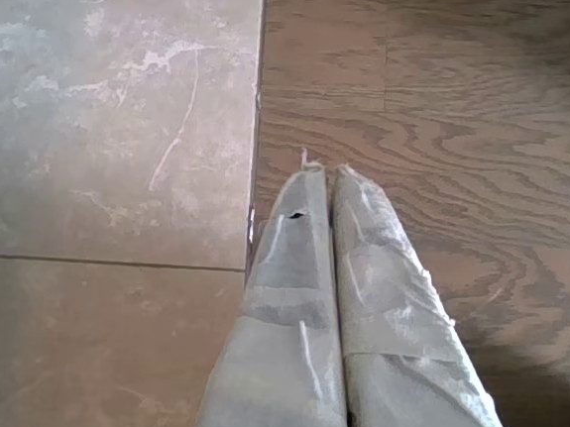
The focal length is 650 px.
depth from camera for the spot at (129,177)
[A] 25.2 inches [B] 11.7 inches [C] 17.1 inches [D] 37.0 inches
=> [A]
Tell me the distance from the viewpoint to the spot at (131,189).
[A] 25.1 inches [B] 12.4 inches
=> [A]
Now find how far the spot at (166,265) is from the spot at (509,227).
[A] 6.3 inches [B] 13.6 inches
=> [B]
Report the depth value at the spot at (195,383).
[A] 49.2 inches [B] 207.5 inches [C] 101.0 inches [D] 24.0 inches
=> [D]
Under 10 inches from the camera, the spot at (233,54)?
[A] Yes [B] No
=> [B]
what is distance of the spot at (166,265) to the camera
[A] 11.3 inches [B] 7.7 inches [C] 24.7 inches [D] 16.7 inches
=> [C]
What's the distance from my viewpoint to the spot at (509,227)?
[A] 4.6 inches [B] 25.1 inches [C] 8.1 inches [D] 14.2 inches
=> [B]
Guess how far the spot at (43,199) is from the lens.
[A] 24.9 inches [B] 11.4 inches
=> [A]
